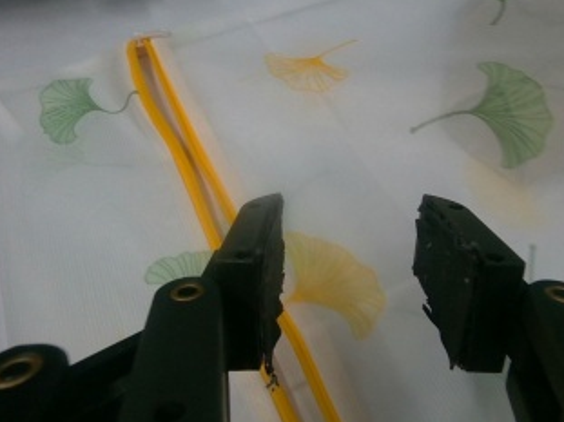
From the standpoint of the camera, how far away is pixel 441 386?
14.4 cm

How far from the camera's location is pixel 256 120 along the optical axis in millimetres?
218

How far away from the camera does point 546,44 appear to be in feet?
0.772

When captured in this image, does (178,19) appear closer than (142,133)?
No

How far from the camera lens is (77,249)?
0.609 feet

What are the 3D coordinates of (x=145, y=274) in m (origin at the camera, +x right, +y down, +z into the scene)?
(-0.059, 0.028, 0.177)

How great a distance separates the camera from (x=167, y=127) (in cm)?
21.8

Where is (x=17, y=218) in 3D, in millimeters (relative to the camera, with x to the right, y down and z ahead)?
(-125, 3, 196)

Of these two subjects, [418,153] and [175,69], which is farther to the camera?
[175,69]

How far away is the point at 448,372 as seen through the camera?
5.76 inches

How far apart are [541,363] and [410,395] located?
9.6 centimetres

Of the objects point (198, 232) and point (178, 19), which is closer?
point (198, 232)

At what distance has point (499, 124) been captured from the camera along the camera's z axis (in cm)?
20.4

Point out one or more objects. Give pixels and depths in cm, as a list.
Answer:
- zipper (185, 165): 20.4 cm
- bag (474, 111): 21.0 cm

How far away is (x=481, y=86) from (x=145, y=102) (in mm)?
193

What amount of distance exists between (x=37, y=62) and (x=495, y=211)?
0.281 meters

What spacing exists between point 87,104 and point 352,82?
0.153 meters

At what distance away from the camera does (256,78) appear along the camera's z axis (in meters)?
0.237
